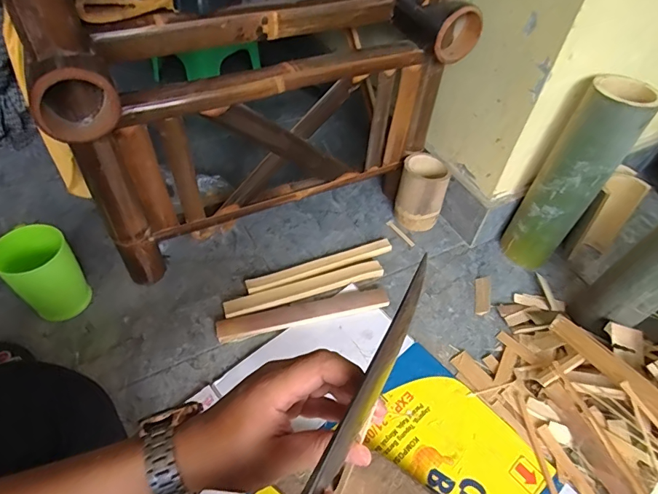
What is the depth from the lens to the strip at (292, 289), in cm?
70.9
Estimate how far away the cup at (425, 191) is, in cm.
80.5
